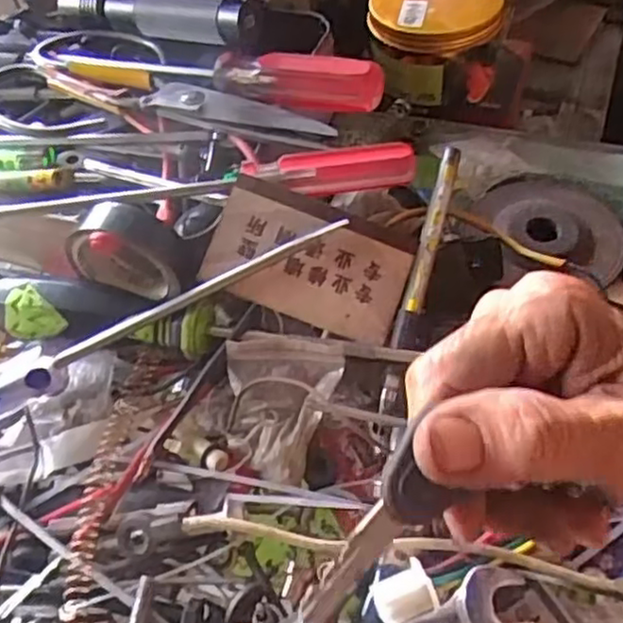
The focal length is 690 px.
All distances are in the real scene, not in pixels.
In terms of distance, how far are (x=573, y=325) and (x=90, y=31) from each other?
0.369 m

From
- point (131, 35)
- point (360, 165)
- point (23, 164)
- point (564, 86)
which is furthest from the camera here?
point (564, 86)

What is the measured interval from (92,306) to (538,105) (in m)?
0.465

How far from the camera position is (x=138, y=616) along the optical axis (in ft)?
0.859

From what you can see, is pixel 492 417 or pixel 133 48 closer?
pixel 492 417

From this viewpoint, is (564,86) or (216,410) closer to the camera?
(216,410)

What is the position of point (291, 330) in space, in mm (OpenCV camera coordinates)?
(-9, 8, 316)

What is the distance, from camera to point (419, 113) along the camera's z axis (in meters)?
0.446

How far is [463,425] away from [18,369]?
213 mm

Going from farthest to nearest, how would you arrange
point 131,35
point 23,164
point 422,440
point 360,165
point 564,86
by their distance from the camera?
point 564,86 → point 131,35 → point 23,164 → point 360,165 → point 422,440

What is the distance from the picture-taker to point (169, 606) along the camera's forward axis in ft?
0.930

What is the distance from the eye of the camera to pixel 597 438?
0.177 metres

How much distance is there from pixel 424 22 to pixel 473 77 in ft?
0.207

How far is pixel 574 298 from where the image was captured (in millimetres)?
196

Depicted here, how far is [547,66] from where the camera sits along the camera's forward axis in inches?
25.37

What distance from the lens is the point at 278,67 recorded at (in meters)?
0.353

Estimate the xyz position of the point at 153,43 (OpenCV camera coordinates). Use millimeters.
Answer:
(-98, -166, 417)

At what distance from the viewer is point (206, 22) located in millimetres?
384

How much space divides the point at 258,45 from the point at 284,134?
6.7cm

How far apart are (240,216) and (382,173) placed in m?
0.073

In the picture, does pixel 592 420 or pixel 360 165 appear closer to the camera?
pixel 592 420

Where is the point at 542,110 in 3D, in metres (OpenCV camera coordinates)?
(0.208, -0.181, 0.615)

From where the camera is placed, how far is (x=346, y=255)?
315 millimetres
